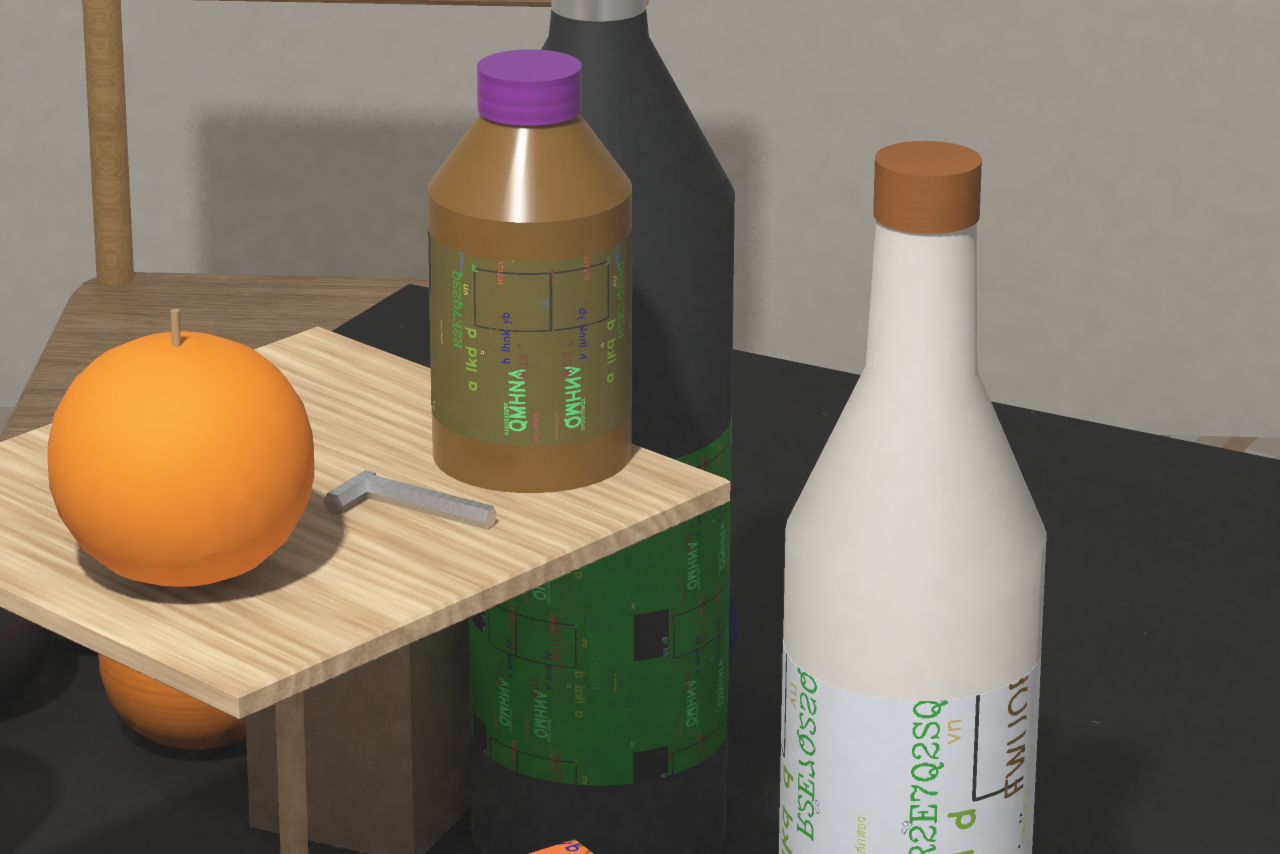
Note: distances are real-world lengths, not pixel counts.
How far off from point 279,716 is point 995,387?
2779mm

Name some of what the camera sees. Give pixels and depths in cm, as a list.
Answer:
- bottle (914, 564): 115.1 cm

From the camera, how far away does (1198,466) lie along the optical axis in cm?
169.4

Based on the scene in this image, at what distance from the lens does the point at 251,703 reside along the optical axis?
42.09 inches

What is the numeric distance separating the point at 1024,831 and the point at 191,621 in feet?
0.868

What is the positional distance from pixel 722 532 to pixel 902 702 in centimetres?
19.0

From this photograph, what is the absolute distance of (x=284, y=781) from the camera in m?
1.218

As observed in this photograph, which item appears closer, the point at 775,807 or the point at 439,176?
the point at 439,176

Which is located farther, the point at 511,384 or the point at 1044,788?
the point at 1044,788

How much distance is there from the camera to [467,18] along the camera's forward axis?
12.569ft

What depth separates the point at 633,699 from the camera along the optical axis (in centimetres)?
133.9

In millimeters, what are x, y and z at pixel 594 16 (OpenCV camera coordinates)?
(-14, -129, 1276)

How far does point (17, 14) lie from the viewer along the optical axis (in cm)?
385.3

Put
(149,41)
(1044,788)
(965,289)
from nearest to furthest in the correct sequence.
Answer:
1. (965,289)
2. (1044,788)
3. (149,41)

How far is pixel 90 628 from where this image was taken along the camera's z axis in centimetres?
110.3

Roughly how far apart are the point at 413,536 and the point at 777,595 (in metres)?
0.439

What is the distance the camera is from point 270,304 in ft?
9.877

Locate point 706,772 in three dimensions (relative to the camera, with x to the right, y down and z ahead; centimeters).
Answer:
(2.2, 11.6, 137.0)
